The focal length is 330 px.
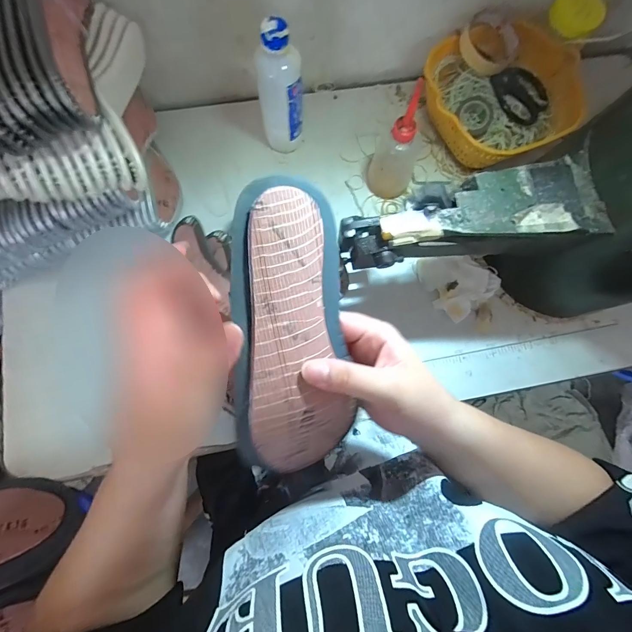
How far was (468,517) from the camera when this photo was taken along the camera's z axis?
0.23 m

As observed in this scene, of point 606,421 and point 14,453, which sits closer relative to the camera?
point 14,453

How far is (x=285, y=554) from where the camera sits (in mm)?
223

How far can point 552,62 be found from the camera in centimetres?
48.6

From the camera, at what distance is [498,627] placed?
18.2cm

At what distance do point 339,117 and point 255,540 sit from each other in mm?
576

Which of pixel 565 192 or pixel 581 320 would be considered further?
pixel 581 320

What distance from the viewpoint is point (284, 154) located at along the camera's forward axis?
1.699 feet

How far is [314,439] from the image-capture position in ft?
0.85

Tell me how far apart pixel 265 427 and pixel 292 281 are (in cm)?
10.2

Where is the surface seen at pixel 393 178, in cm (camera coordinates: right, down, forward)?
(10.9, -19.3, 46.2)

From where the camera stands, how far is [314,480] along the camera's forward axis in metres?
0.34

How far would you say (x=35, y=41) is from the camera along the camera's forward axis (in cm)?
24.2

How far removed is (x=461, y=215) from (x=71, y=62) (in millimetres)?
353

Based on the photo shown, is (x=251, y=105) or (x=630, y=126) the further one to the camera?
(x=251, y=105)

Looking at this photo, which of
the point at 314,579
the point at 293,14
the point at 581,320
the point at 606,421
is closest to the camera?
the point at 314,579

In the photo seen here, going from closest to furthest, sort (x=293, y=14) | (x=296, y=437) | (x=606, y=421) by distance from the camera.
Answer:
1. (x=296, y=437)
2. (x=293, y=14)
3. (x=606, y=421)

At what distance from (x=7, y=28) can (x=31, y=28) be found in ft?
0.05

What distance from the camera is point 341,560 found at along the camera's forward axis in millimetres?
209

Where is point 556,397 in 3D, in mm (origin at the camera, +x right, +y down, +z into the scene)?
(867, 293, 1197)

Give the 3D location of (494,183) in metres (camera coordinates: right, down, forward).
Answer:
(0.176, -0.130, 0.324)

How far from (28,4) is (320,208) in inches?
10.45

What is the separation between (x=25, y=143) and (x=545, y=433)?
1.49 m
